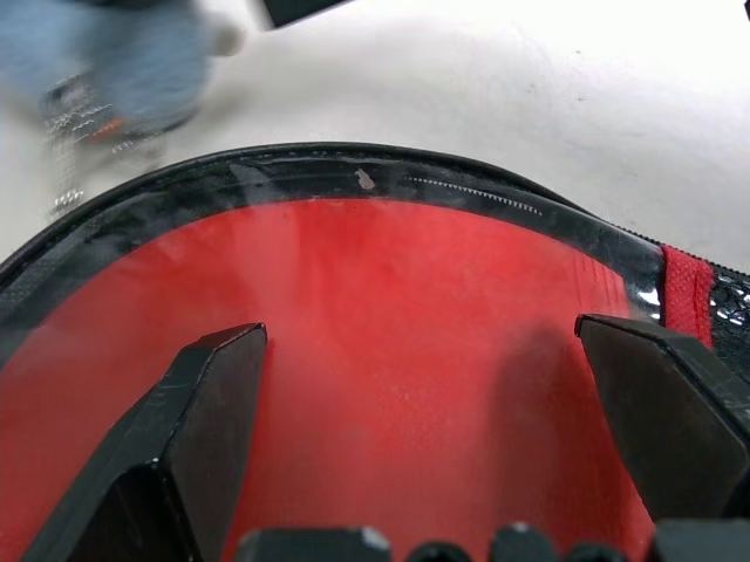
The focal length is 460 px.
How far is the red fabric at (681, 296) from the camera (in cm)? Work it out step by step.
Real span ≈ 1.1 cm
Edge pixels: (665, 297), (707, 295)
Apparent span = √((707 − 665)² + (297 − 295)²) = 42 px
Distance = focal length × real span ÷ apparent span = 460 × 1.1 ÷ 42 = 12.0 cm
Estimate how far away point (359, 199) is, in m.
0.129
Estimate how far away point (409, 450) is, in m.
0.100
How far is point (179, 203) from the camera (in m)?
0.123
